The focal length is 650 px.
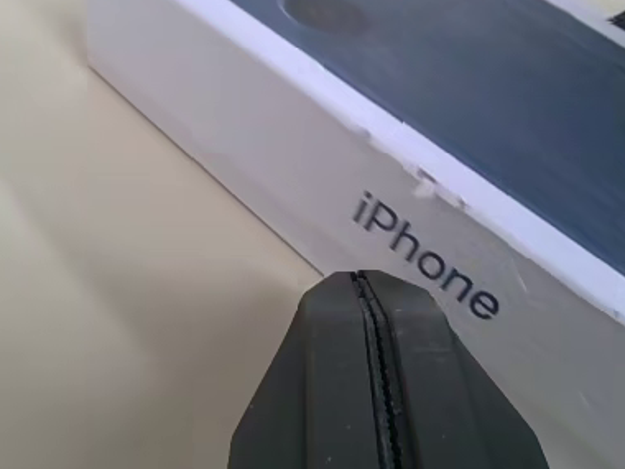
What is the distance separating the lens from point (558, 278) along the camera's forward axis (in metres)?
0.090

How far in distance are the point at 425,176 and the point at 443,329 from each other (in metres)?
0.028

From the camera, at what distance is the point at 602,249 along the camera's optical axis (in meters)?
0.095

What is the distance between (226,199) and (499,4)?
0.265 ft

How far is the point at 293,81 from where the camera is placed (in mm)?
107

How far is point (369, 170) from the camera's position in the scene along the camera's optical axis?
0.103m

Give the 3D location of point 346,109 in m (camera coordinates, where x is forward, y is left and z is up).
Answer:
(0.103, -0.005, 0.020)

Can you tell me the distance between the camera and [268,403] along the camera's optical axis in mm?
70

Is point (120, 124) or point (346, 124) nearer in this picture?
point (346, 124)

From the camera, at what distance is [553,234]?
0.094 m

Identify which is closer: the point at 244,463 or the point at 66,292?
the point at 244,463

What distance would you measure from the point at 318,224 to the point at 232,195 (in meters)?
0.024

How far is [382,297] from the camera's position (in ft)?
0.265

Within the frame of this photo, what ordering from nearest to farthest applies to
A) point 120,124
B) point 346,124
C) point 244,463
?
point 244,463, point 346,124, point 120,124

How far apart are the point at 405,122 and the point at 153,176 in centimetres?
5.6

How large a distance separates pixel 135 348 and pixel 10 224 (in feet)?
0.111

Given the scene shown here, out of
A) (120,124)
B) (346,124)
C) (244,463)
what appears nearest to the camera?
(244,463)

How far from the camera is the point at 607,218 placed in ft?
0.332

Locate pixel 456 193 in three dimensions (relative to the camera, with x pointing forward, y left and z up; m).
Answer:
(0.094, -0.021, 0.006)

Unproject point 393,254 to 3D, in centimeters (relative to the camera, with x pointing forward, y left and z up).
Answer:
(10.7, -1.3, -0.3)

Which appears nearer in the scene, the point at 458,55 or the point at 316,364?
the point at 316,364

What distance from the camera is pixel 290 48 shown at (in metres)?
0.112

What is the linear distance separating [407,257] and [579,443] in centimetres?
3.9
